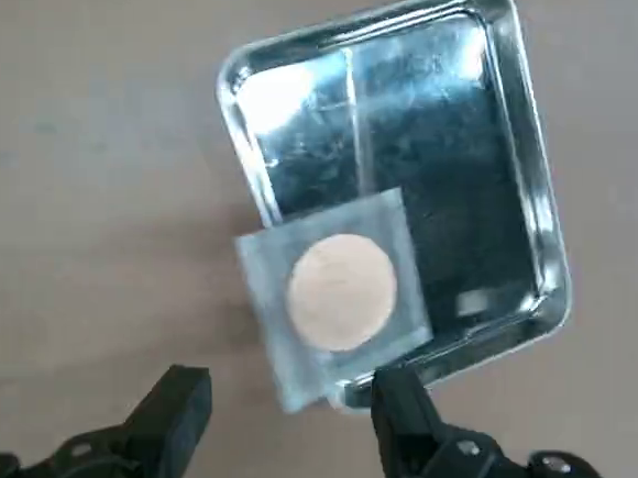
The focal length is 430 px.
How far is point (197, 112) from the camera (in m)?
0.277
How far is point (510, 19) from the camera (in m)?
0.290
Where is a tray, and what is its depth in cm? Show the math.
Pixel: (516, 171)
Edges: (355, 15), (459, 369)
Apparent size = √((459 - 355)² + (369 - 15)²) = 369 px
Real size ≈ 27.2 cm
Depth = focal length · real size / apparent size = 430 · 27.2 / 369 = 31.7 cm
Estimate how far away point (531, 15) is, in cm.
30.6
